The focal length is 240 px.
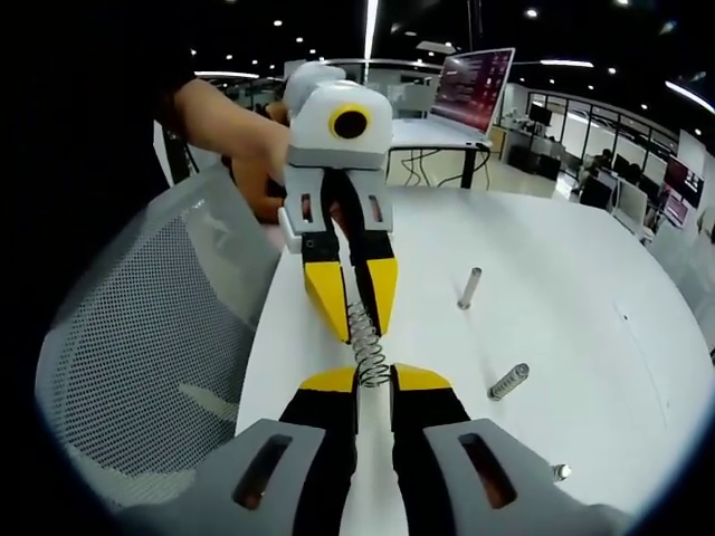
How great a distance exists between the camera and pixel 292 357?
0.223 meters

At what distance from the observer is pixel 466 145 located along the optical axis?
41.1 centimetres

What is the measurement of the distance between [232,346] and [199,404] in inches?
3.27

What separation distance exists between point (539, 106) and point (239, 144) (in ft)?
17.421

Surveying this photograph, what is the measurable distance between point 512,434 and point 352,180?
269 millimetres

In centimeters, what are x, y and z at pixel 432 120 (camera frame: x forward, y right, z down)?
(62.5, 20.8, -45.3)

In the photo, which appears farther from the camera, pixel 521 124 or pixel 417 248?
pixel 521 124

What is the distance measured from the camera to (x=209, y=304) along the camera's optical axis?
215 millimetres

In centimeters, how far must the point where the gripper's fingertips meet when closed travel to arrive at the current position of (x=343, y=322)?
3.4

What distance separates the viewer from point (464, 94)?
0.454 m

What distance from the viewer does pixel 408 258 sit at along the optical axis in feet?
1.156

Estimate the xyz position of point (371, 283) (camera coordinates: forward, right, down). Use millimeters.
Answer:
(148, 3, 12)

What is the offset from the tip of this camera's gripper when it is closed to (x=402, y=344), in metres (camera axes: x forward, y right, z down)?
(0.112, 0.034, 0.022)

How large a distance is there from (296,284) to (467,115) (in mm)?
531

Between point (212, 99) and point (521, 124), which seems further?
point (521, 124)

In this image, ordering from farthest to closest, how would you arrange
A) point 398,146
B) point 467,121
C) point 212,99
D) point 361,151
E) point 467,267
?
point 467,121
point 398,146
point 467,267
point 212,99
point 361,151

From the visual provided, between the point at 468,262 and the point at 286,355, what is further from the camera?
the point at 468,262

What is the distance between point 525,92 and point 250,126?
6.864 meters

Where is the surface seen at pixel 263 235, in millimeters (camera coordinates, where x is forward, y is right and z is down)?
(336, -157, -45)

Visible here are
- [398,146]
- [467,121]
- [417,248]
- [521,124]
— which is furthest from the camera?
[521,124]

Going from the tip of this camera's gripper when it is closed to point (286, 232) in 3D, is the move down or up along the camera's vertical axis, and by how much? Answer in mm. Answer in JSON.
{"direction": "up", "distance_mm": 83}

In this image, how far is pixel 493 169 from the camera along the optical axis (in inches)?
147.14

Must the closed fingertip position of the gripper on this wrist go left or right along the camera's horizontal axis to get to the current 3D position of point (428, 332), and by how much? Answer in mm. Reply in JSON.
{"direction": "right", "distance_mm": 64}

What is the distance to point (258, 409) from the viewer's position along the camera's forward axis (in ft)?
0.573

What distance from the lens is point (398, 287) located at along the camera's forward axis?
0.305 metres

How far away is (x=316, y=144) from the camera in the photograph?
0.148m

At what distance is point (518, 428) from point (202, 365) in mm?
316
